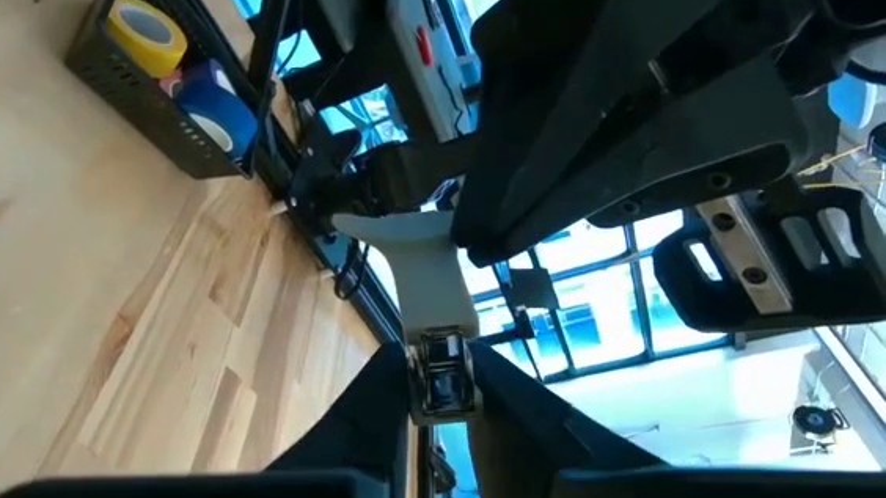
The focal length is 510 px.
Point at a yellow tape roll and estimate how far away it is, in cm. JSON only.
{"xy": [143, 30], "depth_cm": 37.6}
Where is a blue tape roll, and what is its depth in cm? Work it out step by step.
Position in the image: (206, 99)
Edges: (201, 127), (233, 95)
Apparent span = sqrt((233 - 201)^2 + (127 - 95)^2) = 45 px
Real span ≈ 3.5 cm
Depth = focal length * real span / apparent span = 510 * 3.5 / 45 = 39.7 cm
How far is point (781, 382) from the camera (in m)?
4.41
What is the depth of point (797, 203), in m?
0.14
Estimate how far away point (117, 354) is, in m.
0.32
